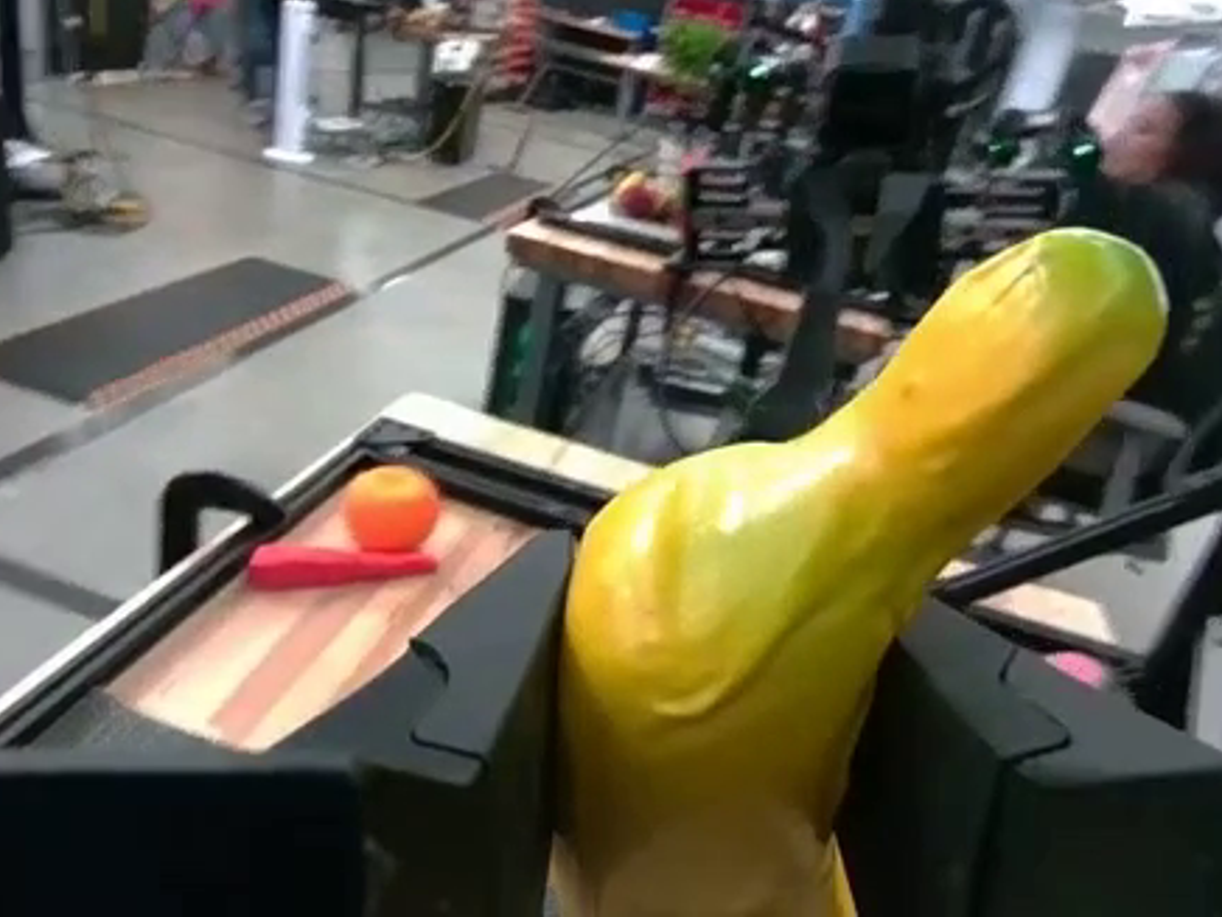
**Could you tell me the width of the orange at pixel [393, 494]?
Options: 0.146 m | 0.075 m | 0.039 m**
0.075 m

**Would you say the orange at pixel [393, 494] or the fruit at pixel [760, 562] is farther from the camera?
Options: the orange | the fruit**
the orange

